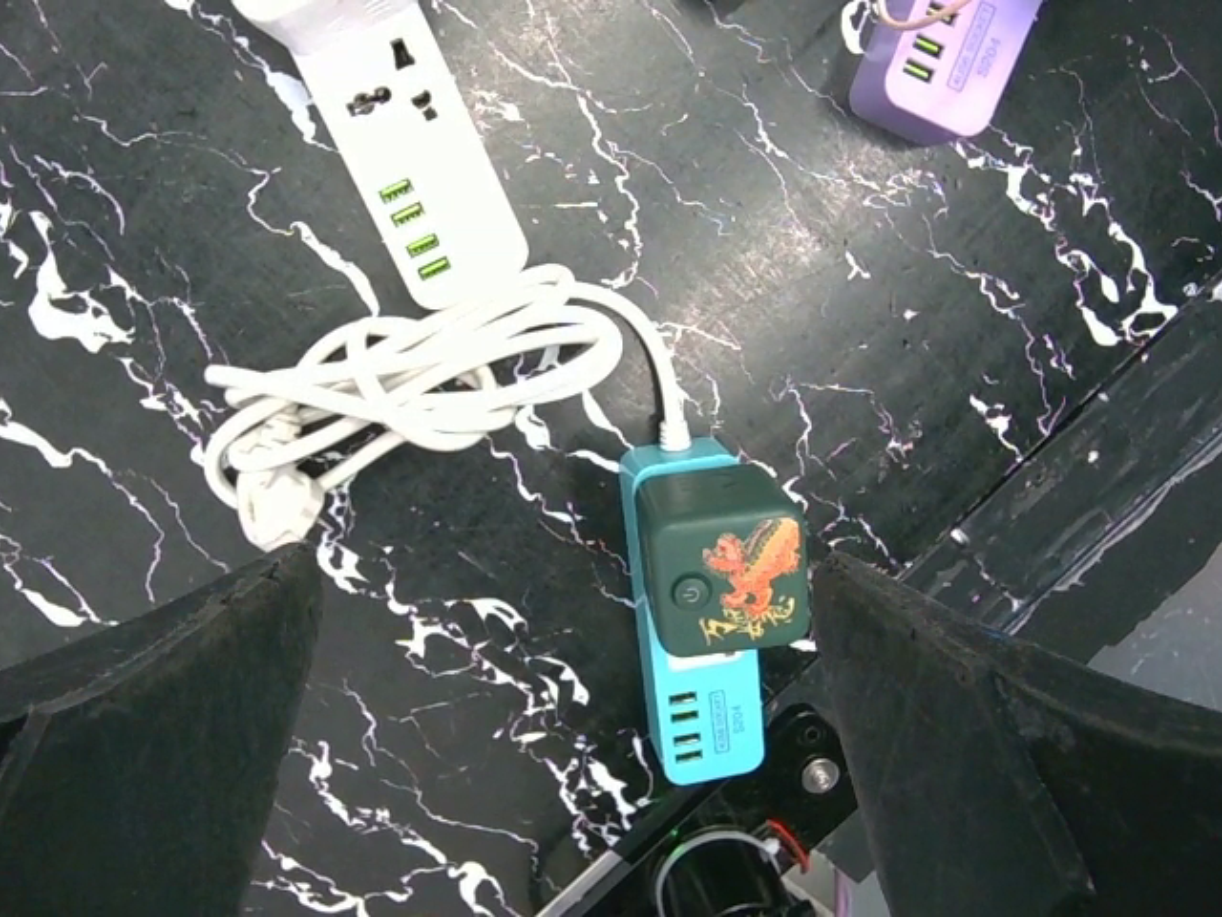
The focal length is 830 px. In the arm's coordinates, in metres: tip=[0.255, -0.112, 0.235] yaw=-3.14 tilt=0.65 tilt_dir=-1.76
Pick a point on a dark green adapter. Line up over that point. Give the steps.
Dark green adapter: pixel (718, 516)
Where the gripper would land: (504, 404)
Error right in the image ≈ 0.072 m
Error up in the image ≈ -0.035 m
Image right, in the arm's axes = (cos(yaw), sin(yaw)) = (cos(-3.14), sin(-3.14)) = (-1.000, -0.002)
Image up, in the arm's axes = (-sin(yaw), cos(yaw)) = (0.002, -1.000)
Move = error right * image right + error up * image up = 0.072 * (-1.000, -0.002) + (-0.035) * (0.002, -1.000) = (-0.072, 0.035) m
Target = tip + move = (0.255, -0.112) + (-0.072, 0.035) = (0.183, -0.077) m
Distance to move = sqrt((-0.072)^2 + 0.035^2) = 0.080 m
Lined up already (within 0.02 m)? 0.080 >= 0.02, so no
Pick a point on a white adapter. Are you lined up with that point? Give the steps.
White adapter: pixel (363, 48)
Where the gripper would land: (504, 404)
Error right in the image ≈ -0.048 m
Error up in the image ≈ 0.127 m
Image right, in the arm's axes = (cos(yaw), sin(yaw)) = (cos(-3.14), sin(-3.14)) = (-1.000, -0.002)
Image up, in the arm's axes = (-sin(yaw), cos(yaw)) = (0.002, -1.000)
Move = error right * image right + error up * image up = -0.048 * (-1.000, -0.002) + 0.127 * (0.002, -1.000) = (0.048, -0.127) m
Target = tip + move = (0.255, -0.112) + (0.048, -0.127) = (0.303, -0.239) m
Distance to move = sqrt(0.048^2 + (-0.127)^2) = 0.136 m
Lined up (within 0.02 m)? 0.136 >= 0.02, so no
